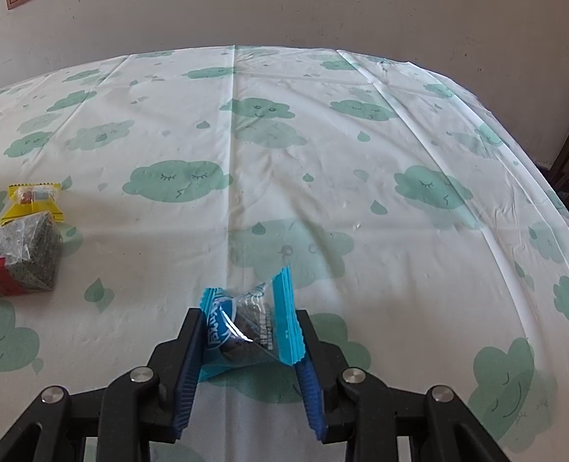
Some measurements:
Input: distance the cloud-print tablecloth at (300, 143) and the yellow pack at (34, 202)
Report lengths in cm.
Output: 19.1 cm
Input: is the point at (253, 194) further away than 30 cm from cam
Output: no
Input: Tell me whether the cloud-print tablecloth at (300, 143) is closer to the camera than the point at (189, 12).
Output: yes
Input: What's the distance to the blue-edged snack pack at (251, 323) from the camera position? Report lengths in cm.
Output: 10.4 cm
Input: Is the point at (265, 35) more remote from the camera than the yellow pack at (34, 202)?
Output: yes
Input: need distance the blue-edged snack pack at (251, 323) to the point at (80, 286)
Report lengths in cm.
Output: 9.6 cm
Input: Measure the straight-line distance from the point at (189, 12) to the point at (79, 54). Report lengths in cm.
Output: 48.1 cm
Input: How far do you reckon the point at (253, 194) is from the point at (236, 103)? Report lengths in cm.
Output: 13.2 cm
